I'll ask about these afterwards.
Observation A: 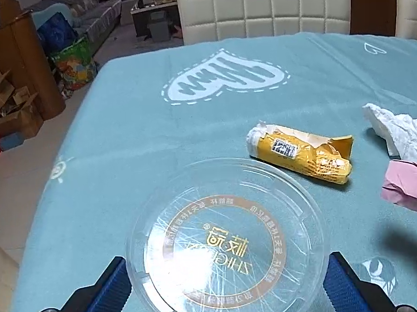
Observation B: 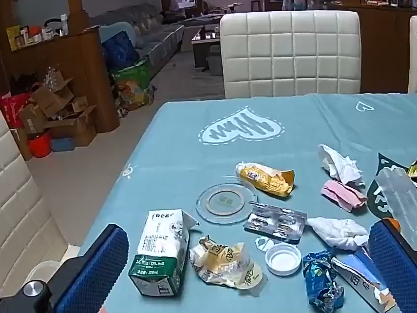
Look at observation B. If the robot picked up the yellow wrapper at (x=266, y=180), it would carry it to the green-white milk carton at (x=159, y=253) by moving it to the left in the frame.
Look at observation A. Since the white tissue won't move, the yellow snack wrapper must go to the right in the image to meet it.
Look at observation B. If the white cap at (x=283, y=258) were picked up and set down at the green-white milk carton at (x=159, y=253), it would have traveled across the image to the left.
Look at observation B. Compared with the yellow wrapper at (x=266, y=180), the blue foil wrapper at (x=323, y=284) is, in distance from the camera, closer.
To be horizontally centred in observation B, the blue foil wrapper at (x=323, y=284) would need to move left.
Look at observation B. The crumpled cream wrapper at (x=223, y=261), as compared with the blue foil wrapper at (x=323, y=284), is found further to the left in the image.
